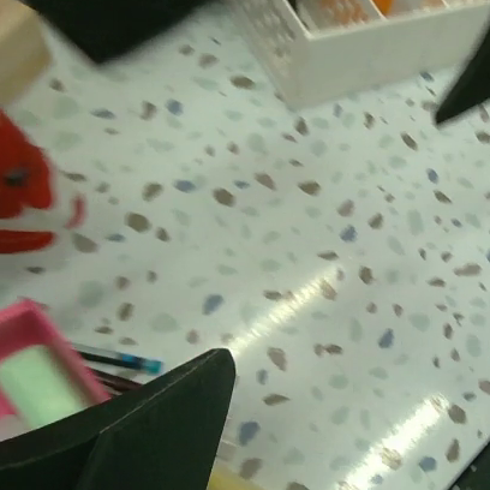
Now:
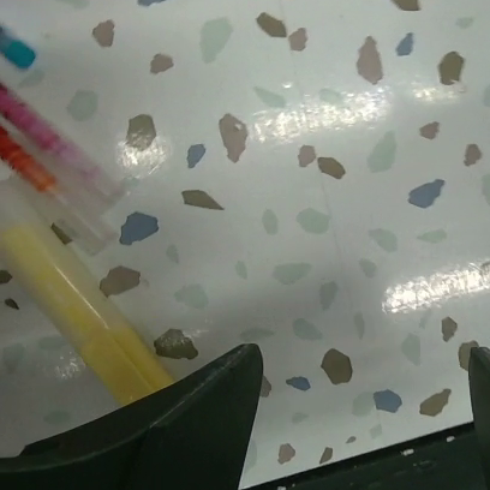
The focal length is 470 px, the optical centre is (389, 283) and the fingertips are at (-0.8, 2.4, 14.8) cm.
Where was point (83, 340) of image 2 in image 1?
out of view
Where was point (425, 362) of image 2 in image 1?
[435, 429]
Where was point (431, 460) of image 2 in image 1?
[472, 488]
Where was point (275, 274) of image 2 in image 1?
[331, 420]
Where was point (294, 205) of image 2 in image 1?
[325, 377]
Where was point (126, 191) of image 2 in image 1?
[233, 412]
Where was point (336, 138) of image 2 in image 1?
[328, 333]
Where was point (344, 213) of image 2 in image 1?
[351, 370]
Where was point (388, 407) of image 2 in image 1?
[430, 468]
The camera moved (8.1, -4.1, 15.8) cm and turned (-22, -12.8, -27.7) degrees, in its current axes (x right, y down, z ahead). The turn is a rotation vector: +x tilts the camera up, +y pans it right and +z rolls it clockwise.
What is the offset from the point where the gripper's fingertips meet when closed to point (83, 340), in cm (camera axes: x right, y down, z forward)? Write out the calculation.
Match in image 1: out of view, so can't triangulate
Depth: about 19.9 cm
Right of the camera = (x - centre x) * depth / focal length = (83 - 389) * 19.9 / 470 = -13.0 cm
Down from the camera = (y - centre y) * depth / focal length = (340 - 283) * 19.9 / 470 = 2.4 cm
From the fingertips = (right, down, depth) - fingertips = (-13.0, 2.4, 19.9) - (-0.8, 2.4, 14.8) = (-12.2, 0.0, 5.1) cm
If I closed now, would that point be between the fingertips? no
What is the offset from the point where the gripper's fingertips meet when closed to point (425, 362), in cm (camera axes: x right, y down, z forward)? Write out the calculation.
Match in image 1: (435, 429)
Lens distortion: small
Corrected for the turn = (435, 429) rotated by (22, 12.8, 27.7) degrees = (506, 281)
Shift in x = 506 - 425 = 81 px
Pixels from centre = 506 - 389 = 117 px
Depth = (focal length * move right - pixels from centre * move ahead) / shift = (470 * 8.1 - 117 * 15.8) / 81 = (3807 - 1848.6) / 81 = 1958.4 / 81 = 24.2 cm
Right of the camera = (x - centre x) * depth / focal length = (425 - 389) * 24.2 / 470 = 1.9 cm
Down from the camera = (y - centre y) * depth / focal length = (362 - 283) * 24.2 / 470 = 4.1 cm
From the fingertips = (right, down, depth) - fingertips = (1.9, 4.1, 24.2) - (-0.8, 2.4, 14.8) = (2.7, 1.7, 9.4) cm
If I closed now, would that point be between the fingertips? no
